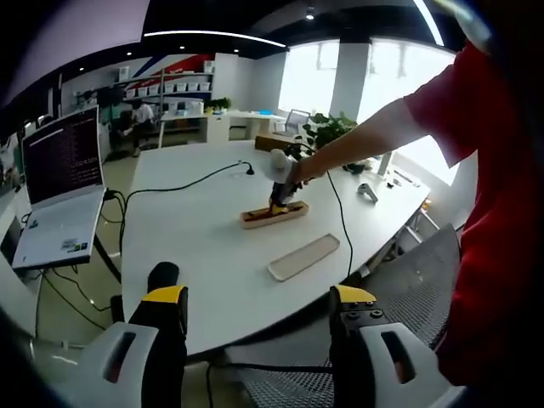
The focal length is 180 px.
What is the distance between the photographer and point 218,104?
3.04 meters

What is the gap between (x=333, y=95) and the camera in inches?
105.54

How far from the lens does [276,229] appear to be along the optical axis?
0.53 meters

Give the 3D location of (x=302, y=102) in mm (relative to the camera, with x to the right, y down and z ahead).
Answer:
(813, -2352, 3543)

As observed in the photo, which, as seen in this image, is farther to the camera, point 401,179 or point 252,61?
point 252,61

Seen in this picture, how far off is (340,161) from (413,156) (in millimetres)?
2420

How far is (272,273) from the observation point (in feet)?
1.28

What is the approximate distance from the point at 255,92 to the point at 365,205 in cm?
563.2

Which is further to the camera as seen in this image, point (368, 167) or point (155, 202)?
point (368, 167)

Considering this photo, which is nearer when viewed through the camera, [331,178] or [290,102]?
[331,178]

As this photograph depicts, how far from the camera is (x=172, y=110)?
2.90 m

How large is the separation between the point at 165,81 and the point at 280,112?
3.56m

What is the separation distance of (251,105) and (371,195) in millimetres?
5716

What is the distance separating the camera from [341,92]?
99.38 inches

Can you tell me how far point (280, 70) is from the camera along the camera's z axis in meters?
3.79

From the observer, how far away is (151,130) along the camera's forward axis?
3019mm

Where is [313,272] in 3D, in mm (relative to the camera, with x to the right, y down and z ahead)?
(114, 161, 407)

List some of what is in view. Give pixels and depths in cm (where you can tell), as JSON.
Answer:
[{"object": "red sleeve", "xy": [459, 81]}, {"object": "open laptop", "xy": [61, 194]}, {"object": "smooth white table", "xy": [191, 246], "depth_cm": 42.1}, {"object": "black cable", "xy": [183, 187]}]
